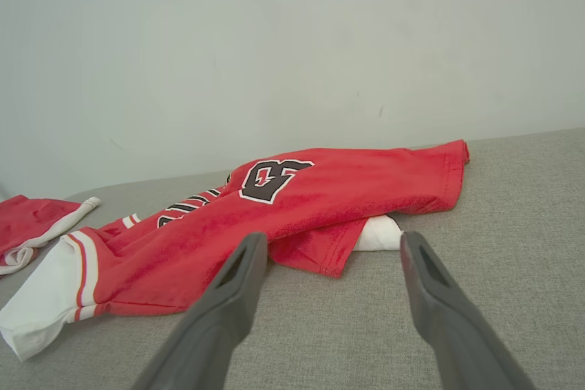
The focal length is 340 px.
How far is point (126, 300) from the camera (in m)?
0.267
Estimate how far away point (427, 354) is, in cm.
19.8
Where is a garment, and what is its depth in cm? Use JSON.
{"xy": [134, 267], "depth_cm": 27.4}
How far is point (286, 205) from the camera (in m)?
0.271
